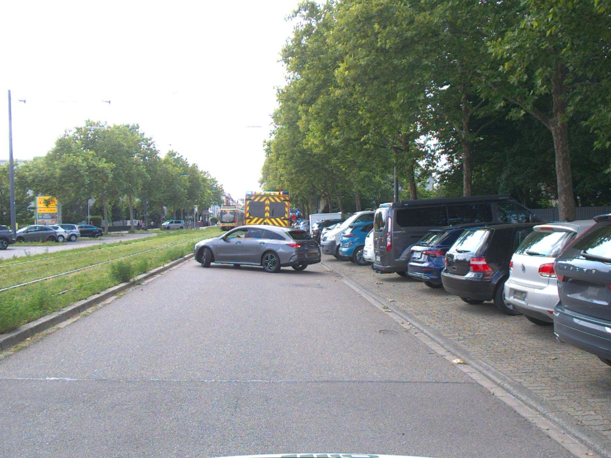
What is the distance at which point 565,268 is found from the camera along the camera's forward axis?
5.99 m

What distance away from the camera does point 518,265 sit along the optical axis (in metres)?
8.59

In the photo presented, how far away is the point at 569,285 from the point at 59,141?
57.7 meters

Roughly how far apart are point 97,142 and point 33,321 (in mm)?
68255

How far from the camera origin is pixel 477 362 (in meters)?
6.99

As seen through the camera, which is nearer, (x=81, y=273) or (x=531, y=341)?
(x=531, y=341)

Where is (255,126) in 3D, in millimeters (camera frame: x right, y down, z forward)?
(-3845, -7590, 47571)

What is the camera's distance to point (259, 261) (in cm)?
1982

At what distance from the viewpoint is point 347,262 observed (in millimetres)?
24032

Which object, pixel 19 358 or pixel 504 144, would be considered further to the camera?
pixel 504 144

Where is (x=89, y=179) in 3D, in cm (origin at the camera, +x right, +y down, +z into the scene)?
(-2428, -527, 6910)

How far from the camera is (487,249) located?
33.6 ft

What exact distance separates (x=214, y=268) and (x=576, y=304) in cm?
1558

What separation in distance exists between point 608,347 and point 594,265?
679 millimetres

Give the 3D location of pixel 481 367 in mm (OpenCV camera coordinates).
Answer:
(1924, 1440, 6775)

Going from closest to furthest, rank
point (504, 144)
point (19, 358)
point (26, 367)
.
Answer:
point (26, 367)
point (19, 358)
point (504, 144)

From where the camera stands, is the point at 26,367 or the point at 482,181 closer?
the point at 26,367

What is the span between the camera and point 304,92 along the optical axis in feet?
72.5

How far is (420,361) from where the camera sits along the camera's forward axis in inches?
282

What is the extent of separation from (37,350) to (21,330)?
2.59 ft

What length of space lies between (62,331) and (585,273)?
262 inches

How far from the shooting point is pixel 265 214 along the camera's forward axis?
29354mm

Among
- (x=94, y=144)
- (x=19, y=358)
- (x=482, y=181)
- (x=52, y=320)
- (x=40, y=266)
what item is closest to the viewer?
(x=19, y=358)
